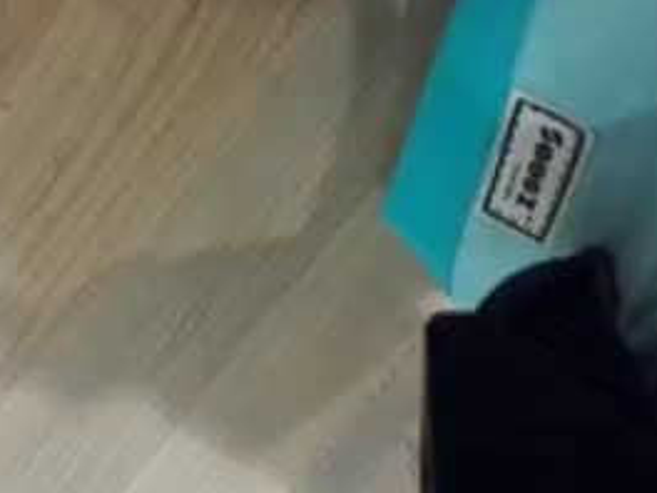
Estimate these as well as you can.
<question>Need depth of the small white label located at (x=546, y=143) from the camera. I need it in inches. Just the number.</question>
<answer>7.7</answer>
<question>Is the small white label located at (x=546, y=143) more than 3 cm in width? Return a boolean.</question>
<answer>False</answer>
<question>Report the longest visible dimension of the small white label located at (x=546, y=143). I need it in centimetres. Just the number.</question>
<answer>2.7</answer>
